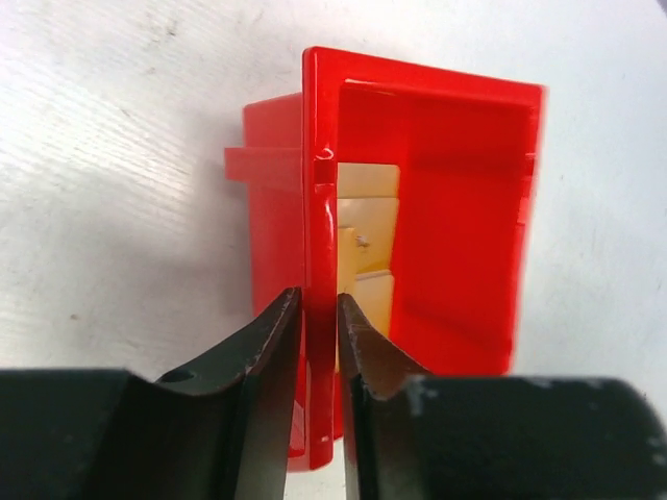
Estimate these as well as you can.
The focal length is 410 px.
the red bin at (460, 241) sideways distance from gripper - 7.3cm to the right.
lens-to-red bin at (460, 241) distance - 22.1cm.
